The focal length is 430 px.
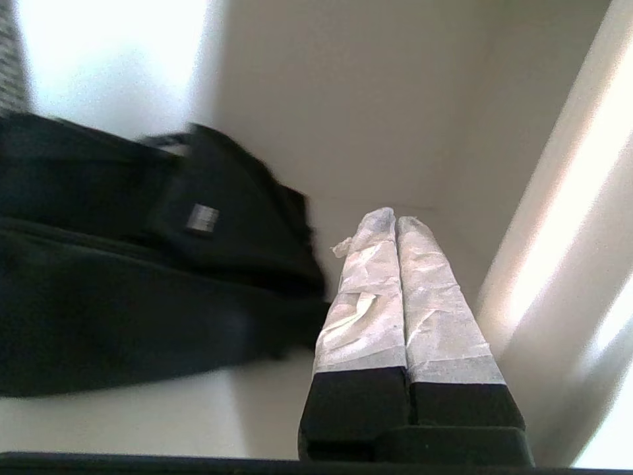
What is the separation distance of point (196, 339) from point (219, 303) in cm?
3.0

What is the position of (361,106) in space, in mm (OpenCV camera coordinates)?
(65, -187, 610)

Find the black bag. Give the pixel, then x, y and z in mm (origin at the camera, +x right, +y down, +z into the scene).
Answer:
(93, 277), at (-159, 29, 319)

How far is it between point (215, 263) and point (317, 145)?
12.26 inches

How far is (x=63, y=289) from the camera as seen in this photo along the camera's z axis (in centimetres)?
31.7

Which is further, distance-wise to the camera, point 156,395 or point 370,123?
point 370,123

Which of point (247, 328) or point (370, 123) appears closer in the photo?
point (247, 328)

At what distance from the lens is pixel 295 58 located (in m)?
0.560

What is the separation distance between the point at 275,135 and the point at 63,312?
382 mm

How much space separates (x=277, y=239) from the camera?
1.394 feet

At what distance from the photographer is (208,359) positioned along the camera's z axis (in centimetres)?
32.8

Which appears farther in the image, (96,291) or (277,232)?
(277,232)

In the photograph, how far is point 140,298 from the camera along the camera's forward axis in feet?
1.038

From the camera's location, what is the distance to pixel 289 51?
0.553 meters

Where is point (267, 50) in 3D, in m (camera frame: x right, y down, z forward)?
(-0.061, -0.237, 0.549)

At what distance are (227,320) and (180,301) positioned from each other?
3.6cm

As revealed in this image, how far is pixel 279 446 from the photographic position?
0.996ft

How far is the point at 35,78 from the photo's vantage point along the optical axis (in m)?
0.482
